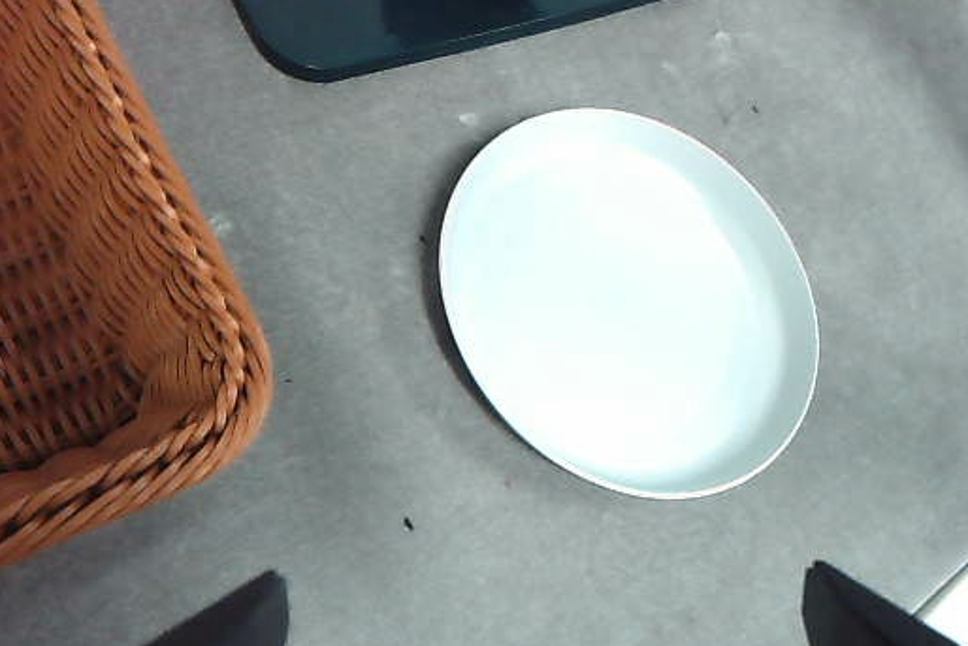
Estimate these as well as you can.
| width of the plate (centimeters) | 19 |
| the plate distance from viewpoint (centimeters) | 39 |
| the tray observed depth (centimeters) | 40 |
